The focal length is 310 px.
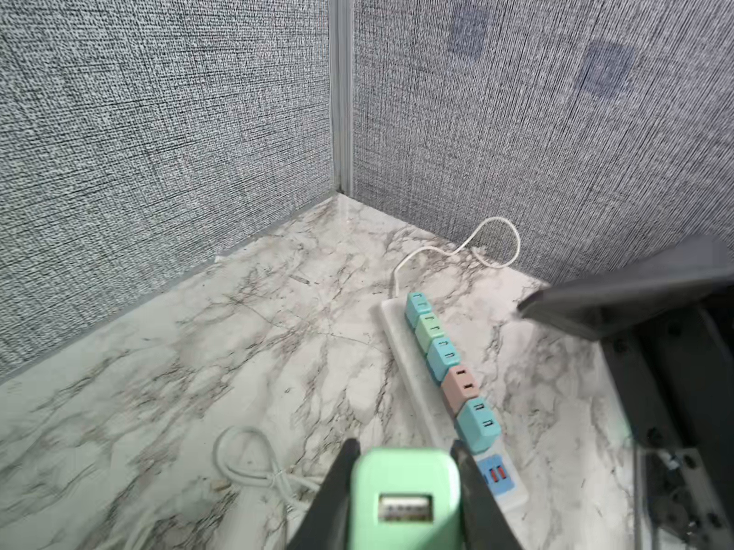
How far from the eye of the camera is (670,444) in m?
0.110

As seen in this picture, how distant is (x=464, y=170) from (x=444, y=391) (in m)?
0.459

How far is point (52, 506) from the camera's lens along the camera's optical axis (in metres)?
0.314

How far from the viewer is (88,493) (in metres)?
0.322

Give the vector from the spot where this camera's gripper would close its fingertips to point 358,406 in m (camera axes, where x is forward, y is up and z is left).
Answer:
(0.295, -0.104, 0.019)

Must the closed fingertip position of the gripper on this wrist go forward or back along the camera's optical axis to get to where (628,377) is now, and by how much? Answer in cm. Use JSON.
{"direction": "forward", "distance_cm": 3.0}

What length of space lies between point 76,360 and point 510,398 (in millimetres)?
560

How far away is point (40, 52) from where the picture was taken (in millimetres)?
366

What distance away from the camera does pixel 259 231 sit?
63.8cm

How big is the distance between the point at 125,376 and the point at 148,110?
332mm

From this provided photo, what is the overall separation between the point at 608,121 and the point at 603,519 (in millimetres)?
531

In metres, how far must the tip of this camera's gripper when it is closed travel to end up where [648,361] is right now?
0.117

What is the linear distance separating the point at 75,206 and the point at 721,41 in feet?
2.842

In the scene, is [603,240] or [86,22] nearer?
[86,22]

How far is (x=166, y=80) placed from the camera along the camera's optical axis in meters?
0.462

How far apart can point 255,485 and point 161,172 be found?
1.420 ft

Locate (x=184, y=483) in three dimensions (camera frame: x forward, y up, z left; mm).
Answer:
(328, -197, 182)

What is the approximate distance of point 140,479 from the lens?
0.330m

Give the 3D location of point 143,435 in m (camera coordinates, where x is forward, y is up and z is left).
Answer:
(0.360, -0.164, 0.240)

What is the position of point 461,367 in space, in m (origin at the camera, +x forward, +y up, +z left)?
(0.351, -0.102, -0.113)

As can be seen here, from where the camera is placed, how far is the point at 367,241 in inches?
25.14

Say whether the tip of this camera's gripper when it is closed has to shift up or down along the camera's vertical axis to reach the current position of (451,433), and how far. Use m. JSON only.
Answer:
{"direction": "down", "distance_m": 0.117}

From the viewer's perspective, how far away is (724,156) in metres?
0.404

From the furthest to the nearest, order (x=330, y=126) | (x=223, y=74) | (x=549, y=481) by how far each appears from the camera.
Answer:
1. (x=330, y=126)
2. (x=223, y=74)
3. (x=549, y=481)

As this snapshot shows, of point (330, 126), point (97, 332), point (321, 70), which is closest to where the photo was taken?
point (97, 332)

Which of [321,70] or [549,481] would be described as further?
[321,70]

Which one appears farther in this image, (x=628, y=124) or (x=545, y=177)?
(x=545, y=177)
